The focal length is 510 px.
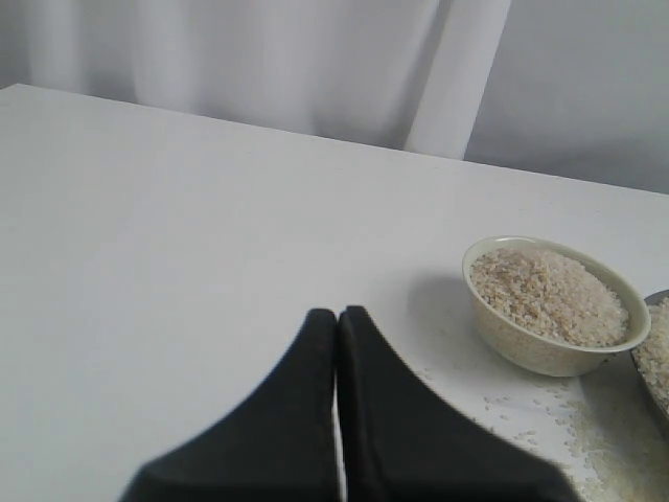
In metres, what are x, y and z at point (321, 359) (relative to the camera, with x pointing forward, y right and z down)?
(0.091, -0.002, 0.023)

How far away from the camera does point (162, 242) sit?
44.4 cm

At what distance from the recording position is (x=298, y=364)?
3.49 inches

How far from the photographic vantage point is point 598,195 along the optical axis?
642mm

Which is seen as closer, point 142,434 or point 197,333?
point 142,434

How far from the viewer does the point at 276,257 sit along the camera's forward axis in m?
0.45

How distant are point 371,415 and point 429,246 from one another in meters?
0.43

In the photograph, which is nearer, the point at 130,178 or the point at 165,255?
the point at 165,255

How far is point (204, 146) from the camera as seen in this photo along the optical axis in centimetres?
60.9

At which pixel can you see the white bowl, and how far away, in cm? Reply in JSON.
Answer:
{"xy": [523, 351], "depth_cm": 34.3}

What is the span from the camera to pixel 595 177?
2.344ft

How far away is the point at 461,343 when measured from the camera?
38.3cm

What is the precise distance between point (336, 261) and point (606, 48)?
436mm

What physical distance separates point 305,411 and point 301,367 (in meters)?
0.01

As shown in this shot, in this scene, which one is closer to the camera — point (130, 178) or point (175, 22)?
point (130, 178)

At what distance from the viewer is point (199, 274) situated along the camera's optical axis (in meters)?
0.41

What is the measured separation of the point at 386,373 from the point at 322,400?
1.3 centimetres

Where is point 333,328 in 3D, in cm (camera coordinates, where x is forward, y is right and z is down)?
(10.4, 0.0, 2.0)
